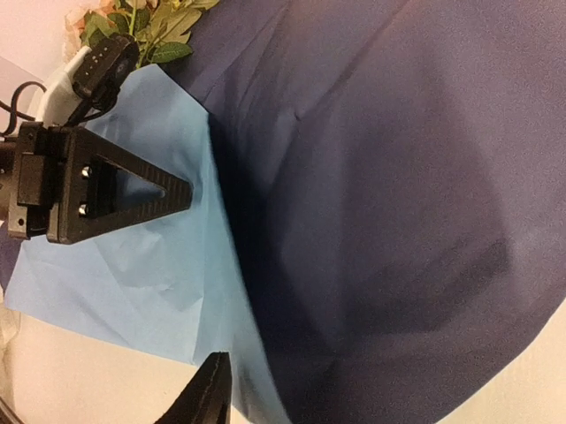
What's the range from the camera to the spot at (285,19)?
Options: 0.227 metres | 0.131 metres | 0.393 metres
0.227 metres
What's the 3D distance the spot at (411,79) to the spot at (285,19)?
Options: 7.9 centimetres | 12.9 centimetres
12.9 centimetres
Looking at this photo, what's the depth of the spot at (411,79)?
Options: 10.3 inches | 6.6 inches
6.6 inches
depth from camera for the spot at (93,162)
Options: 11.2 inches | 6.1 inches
6.1 inches
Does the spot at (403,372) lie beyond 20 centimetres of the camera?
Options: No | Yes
No
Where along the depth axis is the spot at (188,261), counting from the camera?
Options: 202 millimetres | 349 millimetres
202 millimetres
